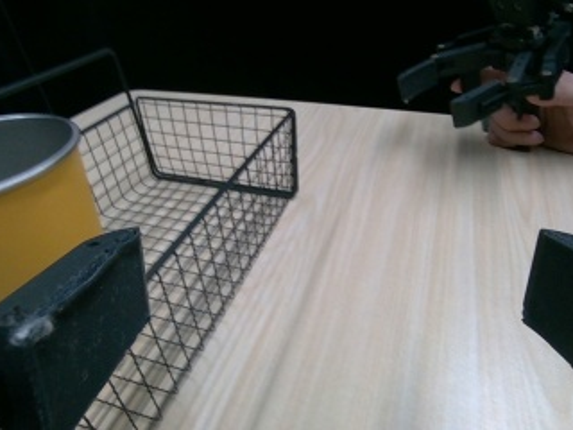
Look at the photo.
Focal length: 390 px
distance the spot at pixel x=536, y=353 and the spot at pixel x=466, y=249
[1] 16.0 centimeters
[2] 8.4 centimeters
2
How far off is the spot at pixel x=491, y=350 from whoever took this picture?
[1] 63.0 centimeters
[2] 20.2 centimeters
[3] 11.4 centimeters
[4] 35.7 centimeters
2
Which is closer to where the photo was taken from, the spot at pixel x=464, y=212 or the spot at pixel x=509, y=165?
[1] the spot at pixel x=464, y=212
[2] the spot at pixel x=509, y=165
1
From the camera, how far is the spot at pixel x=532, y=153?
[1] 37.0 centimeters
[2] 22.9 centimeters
1
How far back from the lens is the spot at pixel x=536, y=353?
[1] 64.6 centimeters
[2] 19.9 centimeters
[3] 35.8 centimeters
2
